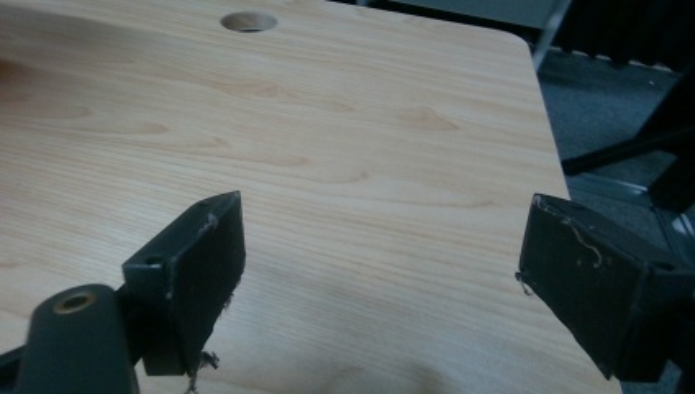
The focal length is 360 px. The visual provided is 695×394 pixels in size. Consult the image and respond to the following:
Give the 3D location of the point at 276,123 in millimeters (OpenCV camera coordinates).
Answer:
(-43, -44, 217)

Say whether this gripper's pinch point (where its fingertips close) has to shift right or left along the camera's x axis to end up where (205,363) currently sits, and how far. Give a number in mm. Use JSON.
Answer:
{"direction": "left", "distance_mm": 56}

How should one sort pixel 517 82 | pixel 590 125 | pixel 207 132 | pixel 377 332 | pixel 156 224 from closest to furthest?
1. pixel 377 332
2. pixel 156 224
3. pixel 207 132
4. pixel 517 82
5. pixel 590 125

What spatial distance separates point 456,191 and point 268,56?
18.2cm

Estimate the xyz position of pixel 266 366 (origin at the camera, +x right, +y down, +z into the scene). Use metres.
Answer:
(-0.027, 0.058, 0.121)

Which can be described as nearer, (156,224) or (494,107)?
(156,224)

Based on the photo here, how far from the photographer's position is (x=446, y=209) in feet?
0.588

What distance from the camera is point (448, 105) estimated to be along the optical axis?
248 millimetres

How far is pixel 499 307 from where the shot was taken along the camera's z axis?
0.144 m

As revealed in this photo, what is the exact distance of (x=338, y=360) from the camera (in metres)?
0.124

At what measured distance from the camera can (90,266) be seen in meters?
0.141

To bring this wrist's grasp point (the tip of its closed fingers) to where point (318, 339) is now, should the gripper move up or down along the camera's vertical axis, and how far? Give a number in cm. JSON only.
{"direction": "down", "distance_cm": 4.5}

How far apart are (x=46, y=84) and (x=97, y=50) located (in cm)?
5.1

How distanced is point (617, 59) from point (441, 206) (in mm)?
2263

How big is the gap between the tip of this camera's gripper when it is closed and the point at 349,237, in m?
0.052

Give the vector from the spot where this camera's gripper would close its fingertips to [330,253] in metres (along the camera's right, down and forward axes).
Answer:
(-0.016, 0.018, 0.043)

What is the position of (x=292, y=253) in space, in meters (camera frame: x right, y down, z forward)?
(-0.023, 0.025, 0.154)

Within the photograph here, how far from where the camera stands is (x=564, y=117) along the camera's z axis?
153.0 cm

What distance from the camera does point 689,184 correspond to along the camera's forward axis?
42.51 inches

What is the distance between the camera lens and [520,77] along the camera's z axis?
0.288 metres

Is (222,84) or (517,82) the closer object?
(222,84)

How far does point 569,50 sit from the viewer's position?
1.916 m

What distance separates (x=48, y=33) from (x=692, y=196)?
1531 mm

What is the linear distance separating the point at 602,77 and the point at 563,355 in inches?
87.20

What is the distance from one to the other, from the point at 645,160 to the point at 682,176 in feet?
0.876

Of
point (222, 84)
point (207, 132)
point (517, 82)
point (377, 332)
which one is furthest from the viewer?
point (517, 82)
